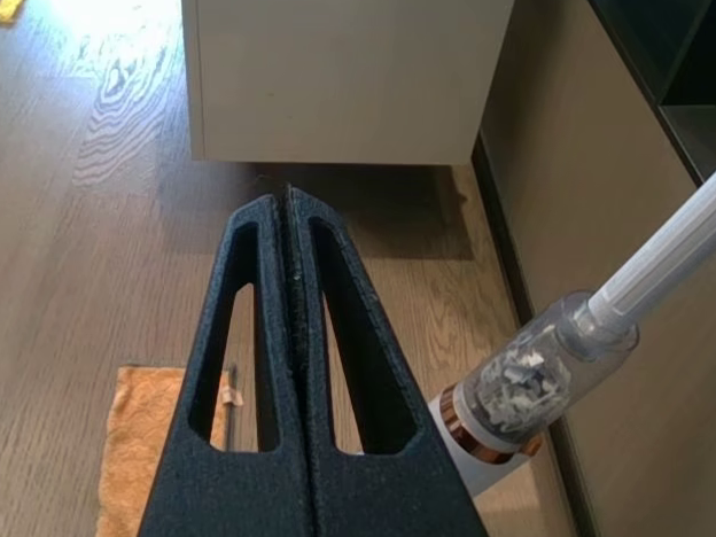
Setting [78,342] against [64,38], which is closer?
[78,342]

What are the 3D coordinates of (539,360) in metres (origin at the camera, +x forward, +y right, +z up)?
(0.590, 0.131, -0.069)

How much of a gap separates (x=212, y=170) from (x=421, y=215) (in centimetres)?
32.9

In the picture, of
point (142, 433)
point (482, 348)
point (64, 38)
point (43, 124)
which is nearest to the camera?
point (142, 433)

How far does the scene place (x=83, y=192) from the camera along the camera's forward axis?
1.07 metres

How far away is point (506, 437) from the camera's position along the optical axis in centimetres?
62.0

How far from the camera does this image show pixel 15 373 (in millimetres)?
839

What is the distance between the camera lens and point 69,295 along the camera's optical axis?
931 mm

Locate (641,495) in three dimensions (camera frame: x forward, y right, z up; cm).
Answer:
(72.0, 24.7, -20.3)

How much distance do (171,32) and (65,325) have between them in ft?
2.49

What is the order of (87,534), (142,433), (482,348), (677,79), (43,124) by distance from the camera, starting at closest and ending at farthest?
(677,79), (87,534), (142,433), (482,348), (43,124)

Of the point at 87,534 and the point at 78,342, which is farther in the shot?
the point at 78,342

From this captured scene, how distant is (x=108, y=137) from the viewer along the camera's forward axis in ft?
3.82

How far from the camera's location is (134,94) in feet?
4.10

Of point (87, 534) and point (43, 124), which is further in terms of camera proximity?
point (43, 124)

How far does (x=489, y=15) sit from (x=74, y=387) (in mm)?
658

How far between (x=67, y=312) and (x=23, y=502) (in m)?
0.26

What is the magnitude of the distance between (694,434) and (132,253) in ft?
2.29

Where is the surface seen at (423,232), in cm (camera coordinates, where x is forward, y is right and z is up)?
(110.5, 8.5, 5.4)

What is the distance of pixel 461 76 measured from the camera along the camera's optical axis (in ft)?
3.08

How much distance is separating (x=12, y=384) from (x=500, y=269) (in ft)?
2.20

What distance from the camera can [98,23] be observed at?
1.40 metres

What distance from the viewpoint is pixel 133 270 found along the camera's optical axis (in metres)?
0.97
